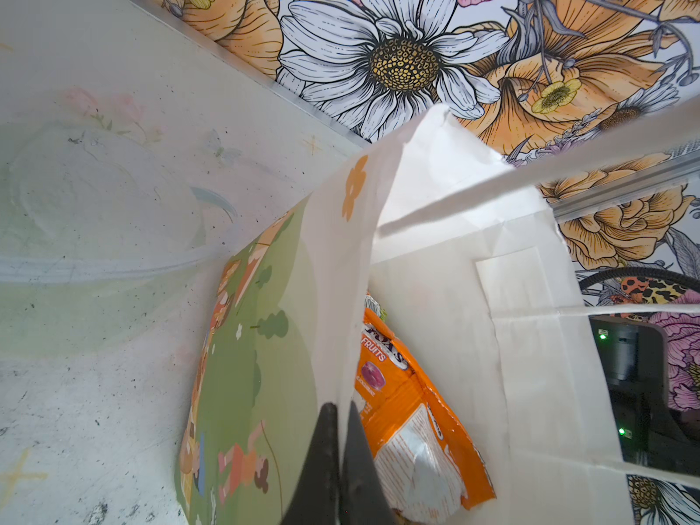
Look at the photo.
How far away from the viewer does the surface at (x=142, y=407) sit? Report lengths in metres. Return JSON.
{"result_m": 0.25}
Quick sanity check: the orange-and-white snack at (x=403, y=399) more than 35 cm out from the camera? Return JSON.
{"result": false}
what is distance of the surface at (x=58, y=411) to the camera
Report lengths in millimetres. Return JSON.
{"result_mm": 214}
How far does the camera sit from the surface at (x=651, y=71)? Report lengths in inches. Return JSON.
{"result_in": 17}
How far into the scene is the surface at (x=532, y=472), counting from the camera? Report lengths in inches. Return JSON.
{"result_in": 7}
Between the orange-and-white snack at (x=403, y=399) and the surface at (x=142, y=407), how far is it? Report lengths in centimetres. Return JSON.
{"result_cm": 22}
